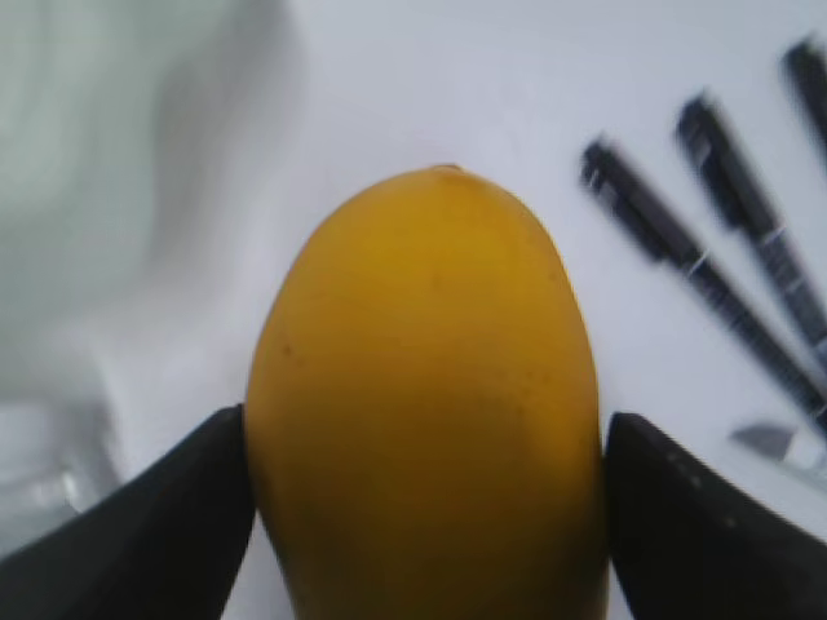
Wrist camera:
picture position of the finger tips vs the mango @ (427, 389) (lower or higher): lower
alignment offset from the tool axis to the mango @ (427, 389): left by 0.1 centimeters, up by 3.1 centimeters
